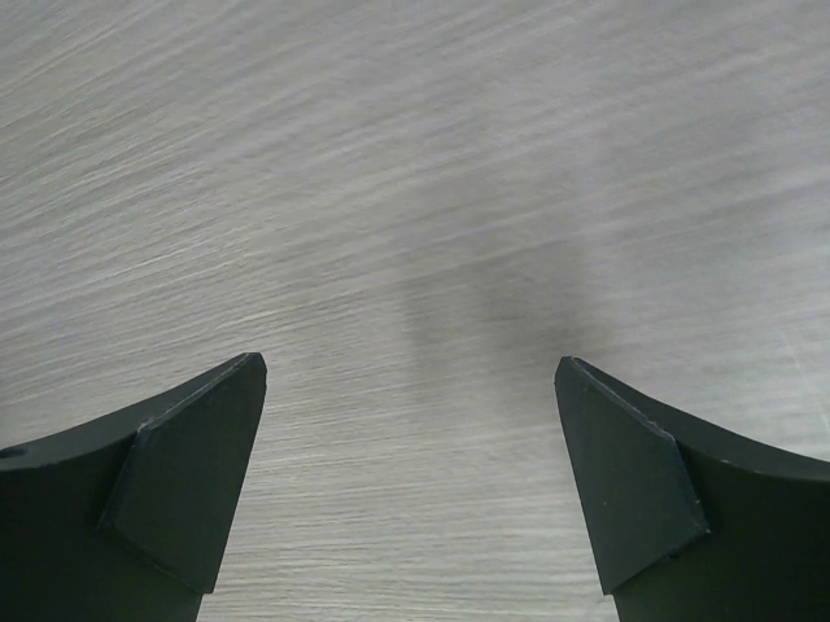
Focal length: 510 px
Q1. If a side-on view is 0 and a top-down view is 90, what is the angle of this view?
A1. ~69 deg

